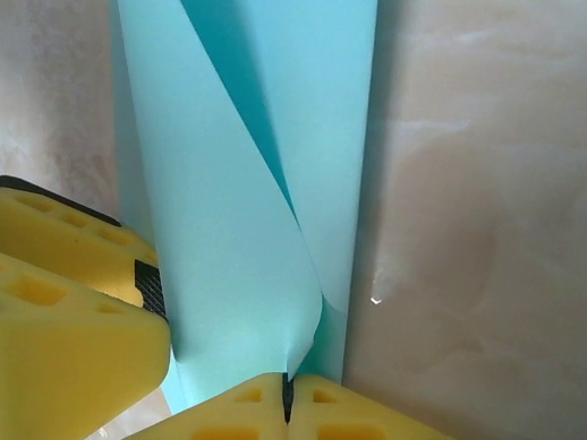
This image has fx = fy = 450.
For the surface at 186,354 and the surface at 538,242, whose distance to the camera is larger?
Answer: surface at 186,354
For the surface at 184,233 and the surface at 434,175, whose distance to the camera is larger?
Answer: surface at 184,233
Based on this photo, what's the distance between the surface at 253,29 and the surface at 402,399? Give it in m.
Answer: 0.077
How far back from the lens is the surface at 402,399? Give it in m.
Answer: 0.083
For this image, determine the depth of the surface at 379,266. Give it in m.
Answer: 0.082
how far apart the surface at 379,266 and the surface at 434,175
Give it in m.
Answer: 0.020
